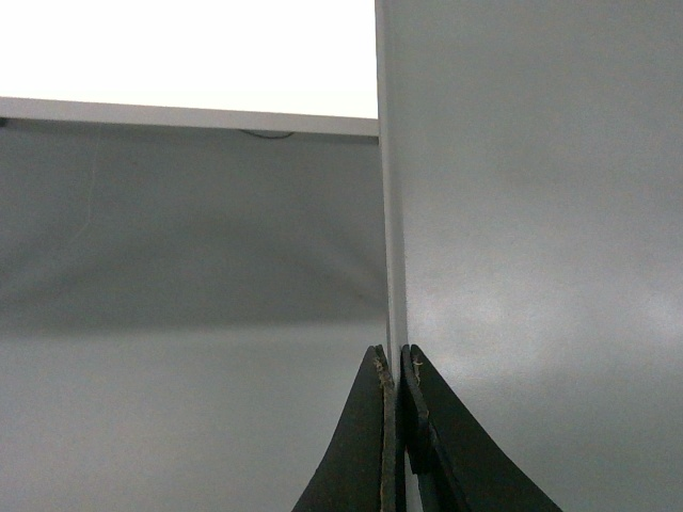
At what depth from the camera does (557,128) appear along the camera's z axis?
0.140 m

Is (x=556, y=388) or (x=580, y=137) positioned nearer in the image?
(x=556, y=388)

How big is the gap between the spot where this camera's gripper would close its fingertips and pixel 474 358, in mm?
23

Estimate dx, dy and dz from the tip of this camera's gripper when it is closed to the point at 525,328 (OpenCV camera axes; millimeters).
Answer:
(38, -5, 16)

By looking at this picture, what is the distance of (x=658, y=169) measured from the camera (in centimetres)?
14.2

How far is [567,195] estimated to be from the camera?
0.431 ft

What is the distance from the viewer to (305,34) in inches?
14.27

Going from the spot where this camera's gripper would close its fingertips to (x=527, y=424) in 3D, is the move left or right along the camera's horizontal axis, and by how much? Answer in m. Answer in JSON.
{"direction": "right", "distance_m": 0.035}

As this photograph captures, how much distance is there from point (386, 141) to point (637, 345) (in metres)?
0.092

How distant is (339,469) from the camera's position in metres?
0.065

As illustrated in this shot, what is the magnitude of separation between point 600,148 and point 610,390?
0.077 meters

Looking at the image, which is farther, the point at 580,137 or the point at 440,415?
the point at 580,137

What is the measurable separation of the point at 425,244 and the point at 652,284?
2.90 inches

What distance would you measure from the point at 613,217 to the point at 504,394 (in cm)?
6.9

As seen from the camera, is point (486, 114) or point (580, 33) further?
point (580, 33)

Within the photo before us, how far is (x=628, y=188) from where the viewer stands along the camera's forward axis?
5.41 inches

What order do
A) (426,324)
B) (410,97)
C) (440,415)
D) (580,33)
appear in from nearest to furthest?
(440,415)
(426,324)
(410,97)
(580,33)

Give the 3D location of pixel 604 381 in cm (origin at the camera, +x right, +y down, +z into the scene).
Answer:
(6.8, 3.2, 11.6)

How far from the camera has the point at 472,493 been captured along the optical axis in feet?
0.199

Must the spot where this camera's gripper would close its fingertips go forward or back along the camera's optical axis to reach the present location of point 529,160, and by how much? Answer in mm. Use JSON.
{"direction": "forward", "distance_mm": 31}

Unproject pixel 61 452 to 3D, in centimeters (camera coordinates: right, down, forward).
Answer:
(-59.2, 38.6, 86.9)

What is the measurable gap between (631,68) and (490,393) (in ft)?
0.436

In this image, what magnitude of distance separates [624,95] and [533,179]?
0.190 ft

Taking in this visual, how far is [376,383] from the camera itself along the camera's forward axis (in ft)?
0.273

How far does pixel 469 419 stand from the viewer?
0.074 m

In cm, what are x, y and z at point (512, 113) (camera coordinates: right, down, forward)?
(5.1, -4.8, 13.7)

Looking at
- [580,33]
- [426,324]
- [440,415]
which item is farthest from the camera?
[580,33]
